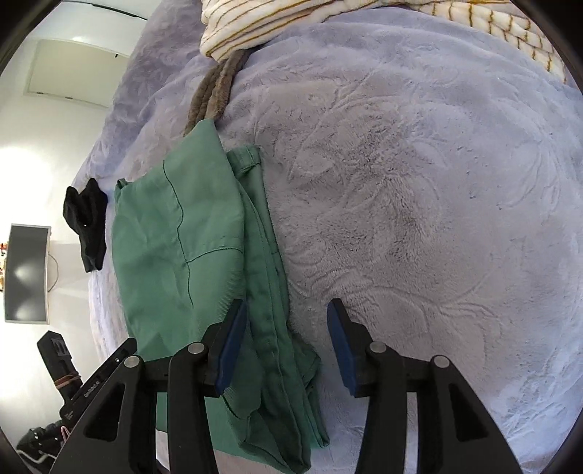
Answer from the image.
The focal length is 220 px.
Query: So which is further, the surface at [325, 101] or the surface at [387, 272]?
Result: The surface at [325, 101].
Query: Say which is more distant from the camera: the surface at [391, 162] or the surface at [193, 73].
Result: The surface at [193, 73].
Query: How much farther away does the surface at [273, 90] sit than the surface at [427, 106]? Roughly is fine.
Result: 72 mm.
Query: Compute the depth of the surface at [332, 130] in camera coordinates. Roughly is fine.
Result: 136 mm.
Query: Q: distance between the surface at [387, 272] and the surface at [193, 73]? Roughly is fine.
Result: 411 mm.
